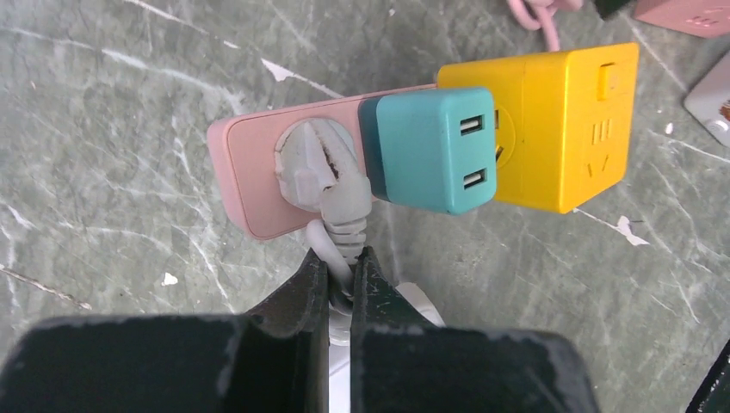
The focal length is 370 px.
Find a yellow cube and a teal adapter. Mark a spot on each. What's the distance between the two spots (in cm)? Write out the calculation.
Yellow cube: pixel (561, 90), depth ≈ 12.9 cm
Teal adapter: pixel (427, 128), depth ≈ 12.3 cm
Difference across the image ≈ 5.0 cm
Depth difference = 12.9 - 12.3 = 0.6 cm
Total distance = sqrt(difference across the image^2 + depth difference^2) = sqrt(5.0^2 + 0.6^2) = 5.0 cm
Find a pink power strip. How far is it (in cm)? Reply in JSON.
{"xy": [244, 135], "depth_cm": 12.1}
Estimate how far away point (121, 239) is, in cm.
27.9
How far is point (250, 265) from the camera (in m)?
0.285
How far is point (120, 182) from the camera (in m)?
0.274
